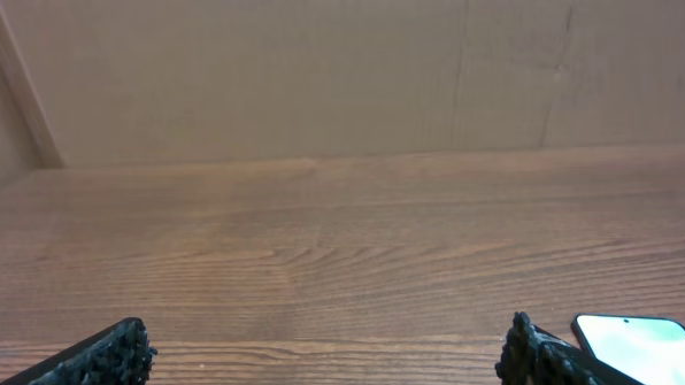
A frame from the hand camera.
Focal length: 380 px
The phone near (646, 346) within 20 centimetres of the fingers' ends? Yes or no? No
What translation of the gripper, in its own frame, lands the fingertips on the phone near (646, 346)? Right 22.7 centimetres, then down 13.4 centimetres, then forward 12.5 centimetres
